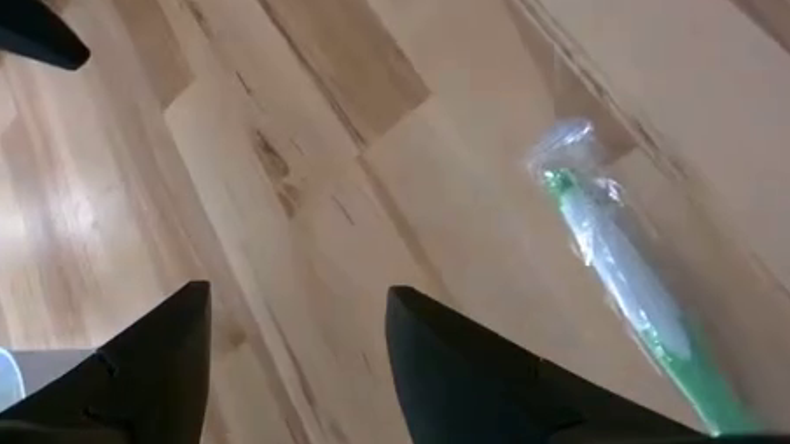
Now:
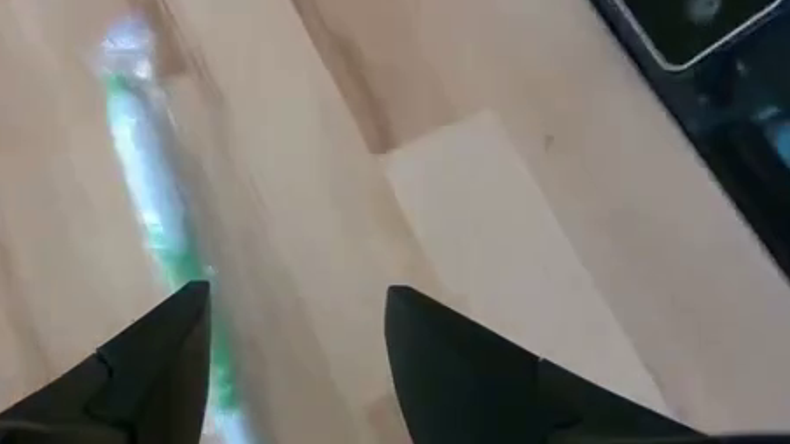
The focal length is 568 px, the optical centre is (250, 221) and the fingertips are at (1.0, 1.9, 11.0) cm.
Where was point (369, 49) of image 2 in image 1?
out of view
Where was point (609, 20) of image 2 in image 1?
out of view
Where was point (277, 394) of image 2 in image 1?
out of view
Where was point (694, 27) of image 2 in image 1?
out of view
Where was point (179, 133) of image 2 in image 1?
[642, 218]
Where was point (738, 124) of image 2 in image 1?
out of view
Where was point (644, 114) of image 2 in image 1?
out of view
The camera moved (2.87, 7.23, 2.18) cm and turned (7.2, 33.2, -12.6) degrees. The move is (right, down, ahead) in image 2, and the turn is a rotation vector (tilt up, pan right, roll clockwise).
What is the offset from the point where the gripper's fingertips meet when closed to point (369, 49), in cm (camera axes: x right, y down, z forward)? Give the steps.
Same point in image 1: out of view, so can't triangulate
Estimated depth ≈ 19.8 cm
Right of the camera = (x - centre x) · depth / focal length = (369 - 250) · 19.8 / 568 = 4.1 cm
Down from the camera = (y - centre y) · depth / focal length = (49 - 221) · 19.8 / 568 = -6.0 cm
From the fingertips = (right, down, depth) - fingertips = (4.1, -6.0, 19.8) - (1.0, 1.9, 11.0) = (3.1, -7.9, 8.8) cm
Is that point where the fingertips would close? no
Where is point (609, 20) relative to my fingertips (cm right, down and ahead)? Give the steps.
Same point in image 1: out of view, so can't triangulate
Estimated depth ≈ 18.6 cm
Right of the camera ≈ 11.9 cm
Down from the camera ≈ -6.7 cm
From the fingertips = (right, down, depth) - fingertips = (11.9, -6.7, 18.6) - (1.0, 1.9, 11.0) = (10.9, -8.6, 7.6) cm
Is that point where the fingertips would close? no
